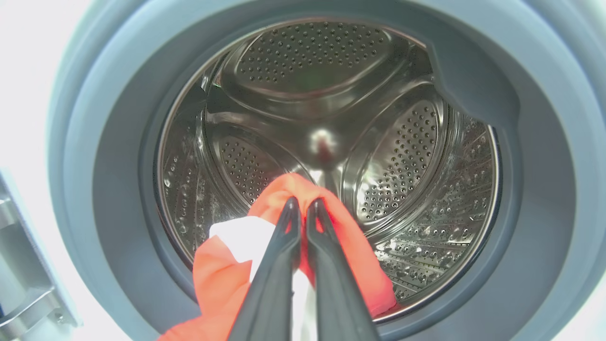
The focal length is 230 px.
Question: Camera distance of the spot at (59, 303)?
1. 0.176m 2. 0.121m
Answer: 1

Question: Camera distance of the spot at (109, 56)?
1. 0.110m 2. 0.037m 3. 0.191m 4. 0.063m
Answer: 1

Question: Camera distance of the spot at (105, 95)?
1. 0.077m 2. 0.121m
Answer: 2

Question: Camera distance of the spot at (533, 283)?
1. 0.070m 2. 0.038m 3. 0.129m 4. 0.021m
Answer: 3

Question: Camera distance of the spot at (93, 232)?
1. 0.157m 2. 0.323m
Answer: 1

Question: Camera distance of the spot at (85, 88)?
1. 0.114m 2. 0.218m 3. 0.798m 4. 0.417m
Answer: 1

